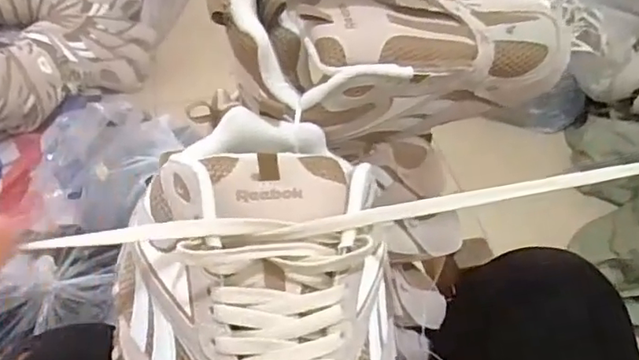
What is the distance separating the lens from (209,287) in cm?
28.4

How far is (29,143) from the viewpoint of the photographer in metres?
1.25

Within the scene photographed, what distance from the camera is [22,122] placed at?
1.28 metres

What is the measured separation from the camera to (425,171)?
122.1 cm

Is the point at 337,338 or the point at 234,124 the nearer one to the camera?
the point at 337,338

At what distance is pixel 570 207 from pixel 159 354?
3.083 ft

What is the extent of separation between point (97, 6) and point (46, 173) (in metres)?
0.45

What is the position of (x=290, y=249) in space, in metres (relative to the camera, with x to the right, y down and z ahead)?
(-0.014, 0.034, 0.287)

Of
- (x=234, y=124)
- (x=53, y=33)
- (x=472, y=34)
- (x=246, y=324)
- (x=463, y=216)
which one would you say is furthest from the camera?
(x=53, y=33)

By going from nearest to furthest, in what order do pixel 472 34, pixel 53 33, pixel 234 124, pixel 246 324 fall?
1. pixel 246 324
2. pixel 234 124
3. pixel 472 34
4. pixel 53 33

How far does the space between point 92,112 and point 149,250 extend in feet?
2.97

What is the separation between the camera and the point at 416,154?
561 millimetres

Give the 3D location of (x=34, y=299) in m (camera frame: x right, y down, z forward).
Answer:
(-0.425, 0.178, 0.873)

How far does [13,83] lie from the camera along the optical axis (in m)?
1.18

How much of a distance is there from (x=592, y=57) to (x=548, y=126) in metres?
0.18

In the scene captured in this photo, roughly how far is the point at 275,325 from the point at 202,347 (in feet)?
0.12

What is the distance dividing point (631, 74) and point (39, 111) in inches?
49.05

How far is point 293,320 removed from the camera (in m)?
0.29

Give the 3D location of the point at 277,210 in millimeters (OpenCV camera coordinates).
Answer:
(-22, 16, 303)

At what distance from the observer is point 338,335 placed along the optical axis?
28.9cm

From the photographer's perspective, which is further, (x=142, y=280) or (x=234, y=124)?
(x=234, y=124)

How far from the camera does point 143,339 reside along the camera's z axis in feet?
0.99

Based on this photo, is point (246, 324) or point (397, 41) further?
point (397, 41)
